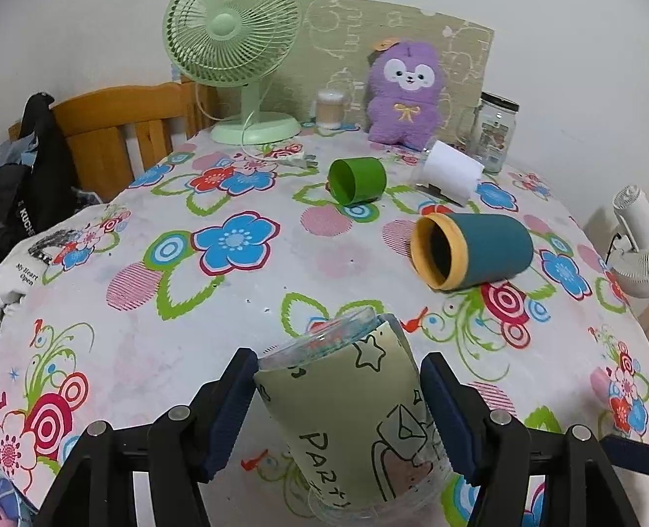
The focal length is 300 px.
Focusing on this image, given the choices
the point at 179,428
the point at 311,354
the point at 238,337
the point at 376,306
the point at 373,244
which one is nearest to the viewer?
the point at 179,428

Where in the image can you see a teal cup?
[472, 250]

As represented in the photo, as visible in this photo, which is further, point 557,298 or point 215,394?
point 557,298

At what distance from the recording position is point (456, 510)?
11.2 centimetres

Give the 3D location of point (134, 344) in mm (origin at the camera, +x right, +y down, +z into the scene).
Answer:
(-140, 57, 184)

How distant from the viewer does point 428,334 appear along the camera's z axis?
0.21 meters

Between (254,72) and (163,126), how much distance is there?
13.92 inches

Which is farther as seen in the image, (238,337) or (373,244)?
(373,244)

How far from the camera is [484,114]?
0.42m

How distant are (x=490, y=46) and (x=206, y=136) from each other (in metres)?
0.59

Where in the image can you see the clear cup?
(354, 405)

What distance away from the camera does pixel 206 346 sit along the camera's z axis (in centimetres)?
19.0

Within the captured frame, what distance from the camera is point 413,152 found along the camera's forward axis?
49.6 centimetres

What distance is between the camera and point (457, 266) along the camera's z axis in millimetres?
207

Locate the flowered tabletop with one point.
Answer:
(246, 287)

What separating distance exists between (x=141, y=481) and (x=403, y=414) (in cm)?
15.2

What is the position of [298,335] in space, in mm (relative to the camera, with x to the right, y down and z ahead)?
(-18, 49, 203)

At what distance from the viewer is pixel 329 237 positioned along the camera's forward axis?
287mm

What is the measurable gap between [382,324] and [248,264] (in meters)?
0.18

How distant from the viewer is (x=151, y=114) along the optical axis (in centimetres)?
57.2

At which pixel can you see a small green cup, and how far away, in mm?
(357, 180), 304 mm
